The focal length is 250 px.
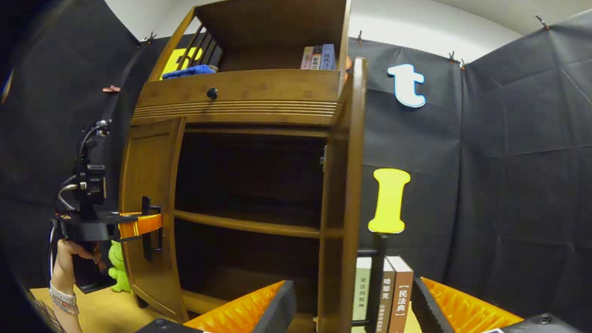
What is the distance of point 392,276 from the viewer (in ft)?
1.564

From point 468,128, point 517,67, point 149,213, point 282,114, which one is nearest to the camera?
point 149,213

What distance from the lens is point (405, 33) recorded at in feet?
3.954

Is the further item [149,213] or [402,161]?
[402,161]

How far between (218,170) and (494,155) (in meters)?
1.108

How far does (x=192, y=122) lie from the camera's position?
1.771 ft

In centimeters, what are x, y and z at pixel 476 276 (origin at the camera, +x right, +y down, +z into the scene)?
(73.5, 54.1, 72.3)

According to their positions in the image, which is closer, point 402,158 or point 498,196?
point 498,196

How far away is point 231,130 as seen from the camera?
0.532m

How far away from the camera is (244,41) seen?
3.176ft

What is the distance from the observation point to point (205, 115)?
53.7 cm

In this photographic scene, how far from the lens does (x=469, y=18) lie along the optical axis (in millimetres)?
1257

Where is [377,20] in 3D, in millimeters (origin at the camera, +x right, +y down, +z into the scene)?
(465, -1100, 1265)

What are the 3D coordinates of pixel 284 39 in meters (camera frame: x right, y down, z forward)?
(-0.082, -0.621, 0.931)

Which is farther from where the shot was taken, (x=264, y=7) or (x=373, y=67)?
(x=373, y=67)

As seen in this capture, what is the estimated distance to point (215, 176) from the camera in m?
0.870

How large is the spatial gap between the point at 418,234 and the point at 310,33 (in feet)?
3.634

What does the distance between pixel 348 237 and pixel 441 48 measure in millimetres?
1537

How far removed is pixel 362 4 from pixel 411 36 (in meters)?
0.512

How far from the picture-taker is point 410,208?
3.229 ft

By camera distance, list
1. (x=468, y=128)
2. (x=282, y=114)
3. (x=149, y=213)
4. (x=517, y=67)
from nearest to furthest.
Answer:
(x=149, y=213), (x=282, y=114), (x=517, y=67), (x=468, y=128)

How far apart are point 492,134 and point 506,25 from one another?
183.3cm

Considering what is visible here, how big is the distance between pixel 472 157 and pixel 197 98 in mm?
1110
